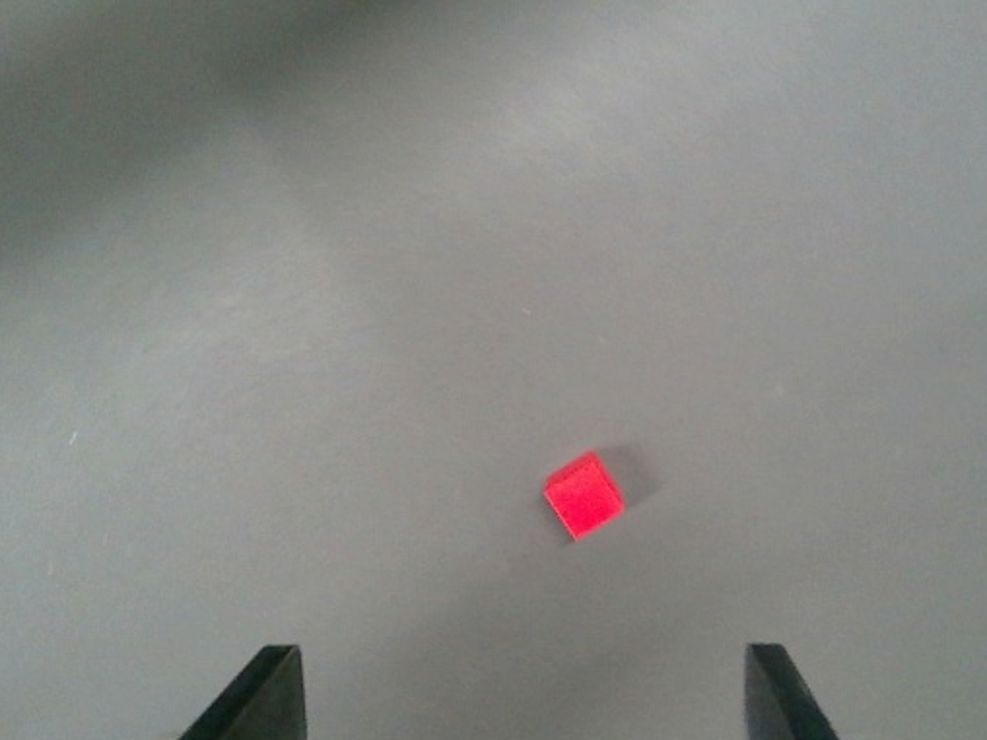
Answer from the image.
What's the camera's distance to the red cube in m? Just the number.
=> 0.460
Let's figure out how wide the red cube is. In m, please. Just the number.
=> 0.040
